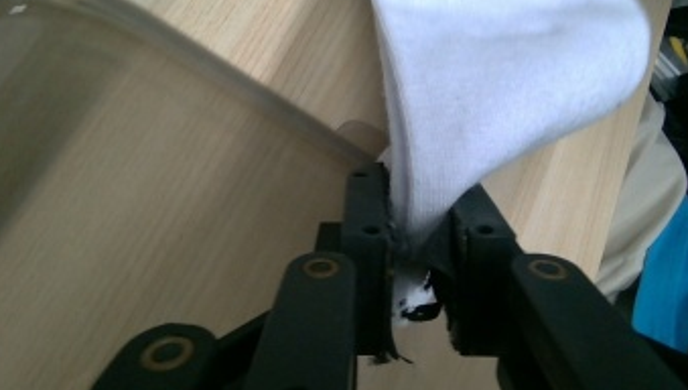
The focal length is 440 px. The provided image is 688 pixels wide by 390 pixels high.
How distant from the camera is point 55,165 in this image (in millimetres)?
108

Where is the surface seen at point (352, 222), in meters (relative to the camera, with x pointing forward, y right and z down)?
(0.082, 0.002, 0.005)

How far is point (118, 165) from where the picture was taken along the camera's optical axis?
0.113m

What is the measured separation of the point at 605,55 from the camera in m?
0.107

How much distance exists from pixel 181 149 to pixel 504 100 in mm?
83

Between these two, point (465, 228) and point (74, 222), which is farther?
point (74, 222)

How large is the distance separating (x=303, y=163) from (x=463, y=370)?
0.284 ft

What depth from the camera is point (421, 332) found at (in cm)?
14.1

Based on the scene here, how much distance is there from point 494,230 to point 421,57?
0.050 metres

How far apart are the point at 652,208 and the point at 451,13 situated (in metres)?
0.252

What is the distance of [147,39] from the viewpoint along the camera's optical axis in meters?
0.117

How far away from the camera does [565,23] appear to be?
0.370ft

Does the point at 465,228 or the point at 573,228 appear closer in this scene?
the point at 465,228

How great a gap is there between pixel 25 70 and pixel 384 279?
0.098 meters

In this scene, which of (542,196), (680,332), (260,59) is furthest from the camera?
(680,332)

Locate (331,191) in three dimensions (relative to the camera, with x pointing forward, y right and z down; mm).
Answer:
(134, -3, -1)

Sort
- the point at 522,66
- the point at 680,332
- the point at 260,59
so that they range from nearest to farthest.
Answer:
the point at 522,66 < the point at 260,59 < the point at 680,332

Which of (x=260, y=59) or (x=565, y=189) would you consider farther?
(x=565, y=189)

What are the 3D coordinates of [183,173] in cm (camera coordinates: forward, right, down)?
(11.9, -4.2, -0.6)

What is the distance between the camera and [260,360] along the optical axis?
0.053 metres

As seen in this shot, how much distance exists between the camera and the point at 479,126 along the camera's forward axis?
0.095 metres

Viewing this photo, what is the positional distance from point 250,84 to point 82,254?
6.1 cm

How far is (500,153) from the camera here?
0.096 meters
